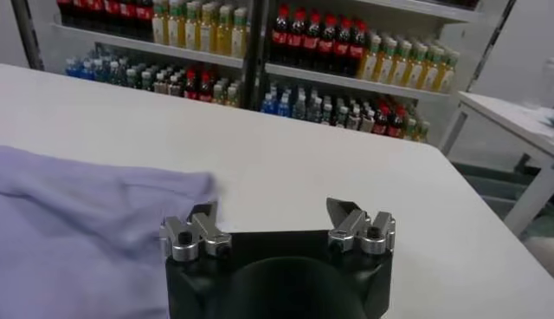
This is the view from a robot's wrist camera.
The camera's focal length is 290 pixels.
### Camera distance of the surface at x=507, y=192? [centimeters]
220.1 centimeters

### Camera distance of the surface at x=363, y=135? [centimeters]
59.9 centimeters

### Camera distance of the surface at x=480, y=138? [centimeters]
217.2 centimeters

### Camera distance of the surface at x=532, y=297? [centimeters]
30.3 centimeters

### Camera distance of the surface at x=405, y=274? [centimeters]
30.2 centimeters

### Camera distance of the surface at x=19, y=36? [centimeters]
193.4 centimeters

